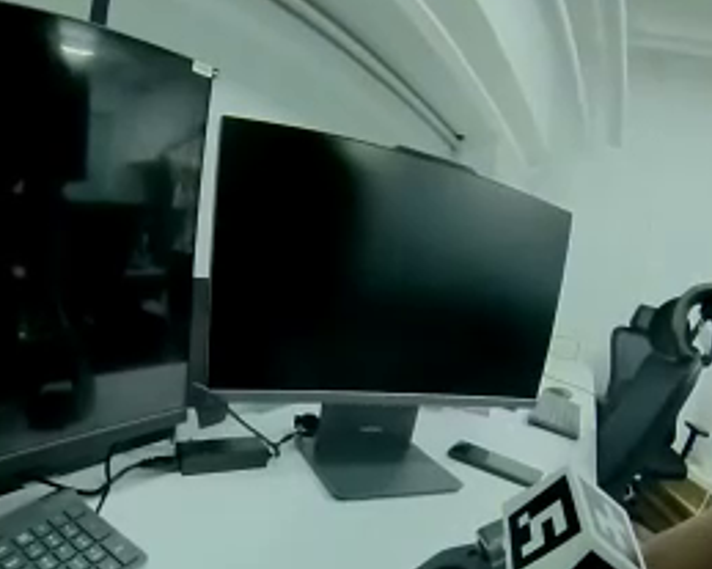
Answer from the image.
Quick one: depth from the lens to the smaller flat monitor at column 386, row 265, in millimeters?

Maybe 547 mm.

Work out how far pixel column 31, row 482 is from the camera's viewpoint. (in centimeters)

About 36 cm from the camera.

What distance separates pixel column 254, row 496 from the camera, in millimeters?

Around 453 mm.

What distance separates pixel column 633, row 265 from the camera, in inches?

Around 105 in.

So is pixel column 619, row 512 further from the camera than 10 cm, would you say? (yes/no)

Yes

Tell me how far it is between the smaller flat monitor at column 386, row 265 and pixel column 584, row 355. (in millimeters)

I'd say 2587 mm.

